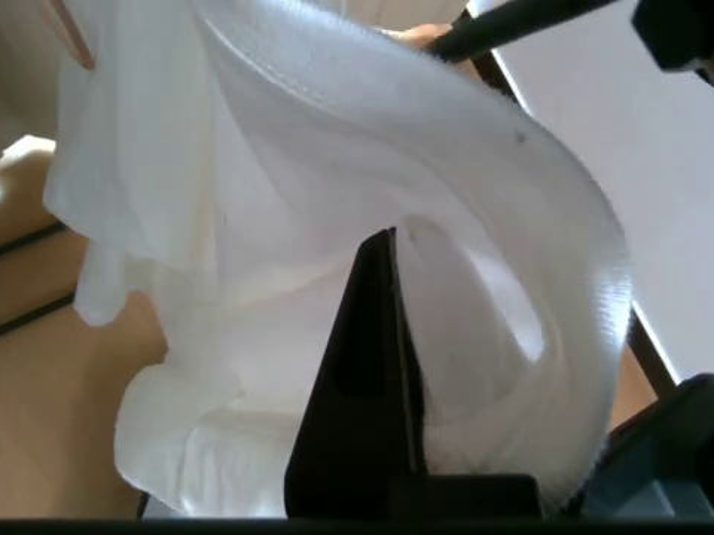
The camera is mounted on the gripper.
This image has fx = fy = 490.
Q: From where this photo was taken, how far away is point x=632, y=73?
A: approximately 116.5 cm
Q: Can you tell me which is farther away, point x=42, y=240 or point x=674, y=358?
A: point x=674, y=358
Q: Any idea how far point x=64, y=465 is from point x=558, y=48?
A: approximately 157.9 cm
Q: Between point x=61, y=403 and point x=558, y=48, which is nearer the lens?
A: point x=61, y=403
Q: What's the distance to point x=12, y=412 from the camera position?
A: approximately 104.0 cm
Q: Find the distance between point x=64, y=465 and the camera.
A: approximately 105.1 cm
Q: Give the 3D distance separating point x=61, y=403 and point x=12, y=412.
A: approximately 9.0 cm
